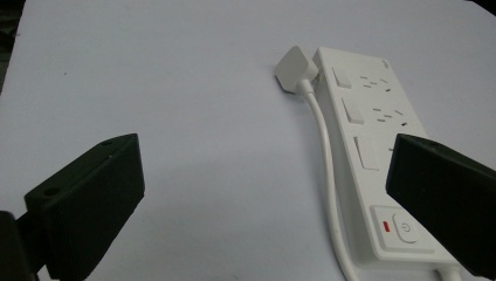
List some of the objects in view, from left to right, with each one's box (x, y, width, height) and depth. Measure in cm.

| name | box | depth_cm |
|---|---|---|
| white power plug | [275, 46, 84, 235] | 24.3 |
| white power strip | [314, 48, 145, 221] | 23.3 |

